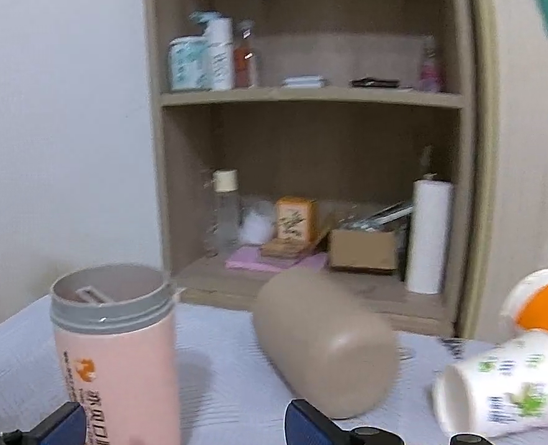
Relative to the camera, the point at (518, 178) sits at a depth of 54.1 cm.
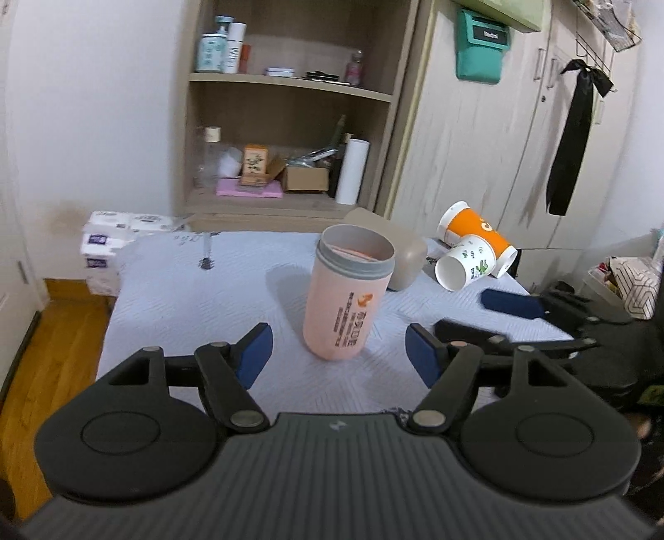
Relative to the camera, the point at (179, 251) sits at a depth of 37.1 cm.
